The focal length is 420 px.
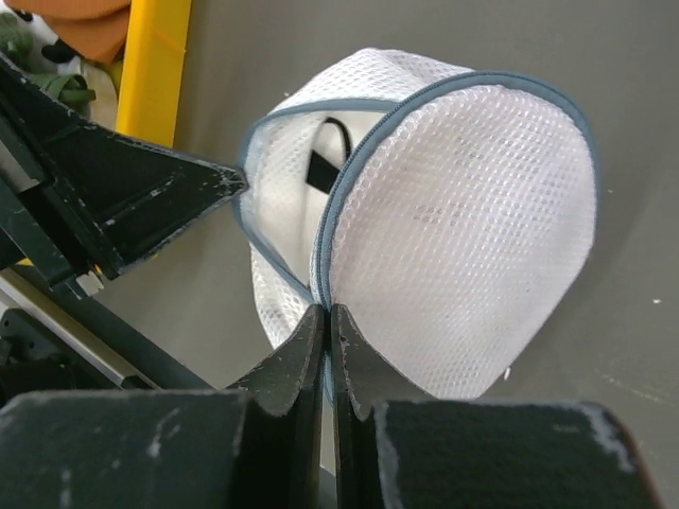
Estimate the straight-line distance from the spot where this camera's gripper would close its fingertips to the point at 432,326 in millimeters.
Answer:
48

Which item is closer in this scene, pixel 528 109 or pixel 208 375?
pixel 528 109

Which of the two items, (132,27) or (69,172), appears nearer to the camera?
(69,172)

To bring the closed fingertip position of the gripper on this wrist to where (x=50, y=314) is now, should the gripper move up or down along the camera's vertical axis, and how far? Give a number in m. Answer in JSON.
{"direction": "down", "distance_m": 0.032}

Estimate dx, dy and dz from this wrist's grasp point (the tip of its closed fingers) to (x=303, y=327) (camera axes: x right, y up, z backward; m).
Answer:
(-0.006, 0.001, 0.032)

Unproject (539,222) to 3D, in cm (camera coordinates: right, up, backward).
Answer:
(8.4, 1.5, -17.5)

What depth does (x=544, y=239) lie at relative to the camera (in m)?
0.18

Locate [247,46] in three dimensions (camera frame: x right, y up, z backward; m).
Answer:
(-0.074, 0.170, -0.331)

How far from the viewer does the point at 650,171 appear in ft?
0.76

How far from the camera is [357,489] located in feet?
0.18

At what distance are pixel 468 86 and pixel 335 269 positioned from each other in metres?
0.08

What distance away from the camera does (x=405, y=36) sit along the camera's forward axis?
11.32 inches

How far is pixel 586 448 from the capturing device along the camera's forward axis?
1.22 inches

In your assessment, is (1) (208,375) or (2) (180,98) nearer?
(1) (208,375)

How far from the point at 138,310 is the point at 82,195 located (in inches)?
7.73

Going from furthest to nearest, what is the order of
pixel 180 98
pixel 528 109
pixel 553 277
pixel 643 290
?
pixel 180 98, pixel 643 290, pixel 553 277, pixel 528 109

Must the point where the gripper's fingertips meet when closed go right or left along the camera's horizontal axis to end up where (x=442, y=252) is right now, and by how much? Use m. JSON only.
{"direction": "right", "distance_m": 0.044}

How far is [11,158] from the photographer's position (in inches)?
5.87

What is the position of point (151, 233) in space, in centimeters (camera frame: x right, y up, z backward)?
(-9.0, 1.2, -19.9)

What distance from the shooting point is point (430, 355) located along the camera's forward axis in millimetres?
176

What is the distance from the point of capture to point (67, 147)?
170 mm

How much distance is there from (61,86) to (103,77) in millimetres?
46

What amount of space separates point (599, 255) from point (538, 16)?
0.15 metres

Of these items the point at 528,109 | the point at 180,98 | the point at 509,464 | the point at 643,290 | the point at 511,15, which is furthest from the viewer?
the point at 180,98

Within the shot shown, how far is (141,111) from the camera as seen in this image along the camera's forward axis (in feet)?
0.98

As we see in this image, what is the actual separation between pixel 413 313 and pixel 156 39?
0.944ft

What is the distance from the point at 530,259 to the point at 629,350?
0.10 meters
